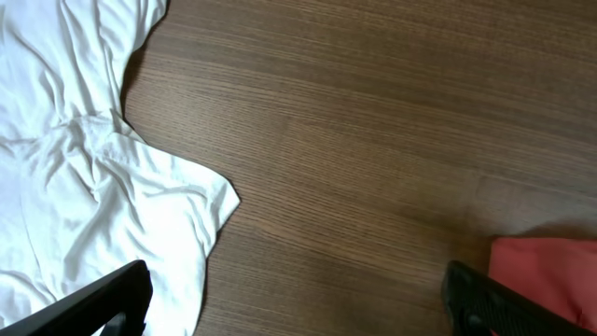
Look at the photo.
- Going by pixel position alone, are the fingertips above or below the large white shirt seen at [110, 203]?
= below
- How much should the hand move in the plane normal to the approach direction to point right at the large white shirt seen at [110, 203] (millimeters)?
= 147 left, 56 down
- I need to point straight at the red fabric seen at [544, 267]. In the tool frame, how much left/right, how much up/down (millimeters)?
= 196 right, 103 down
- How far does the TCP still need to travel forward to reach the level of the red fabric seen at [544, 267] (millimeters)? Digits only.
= 109
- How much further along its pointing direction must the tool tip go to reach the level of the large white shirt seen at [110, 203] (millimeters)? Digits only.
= 128
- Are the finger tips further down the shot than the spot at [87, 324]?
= no
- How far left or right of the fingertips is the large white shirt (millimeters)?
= 147 left
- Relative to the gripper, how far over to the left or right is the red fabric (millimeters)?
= 196 right
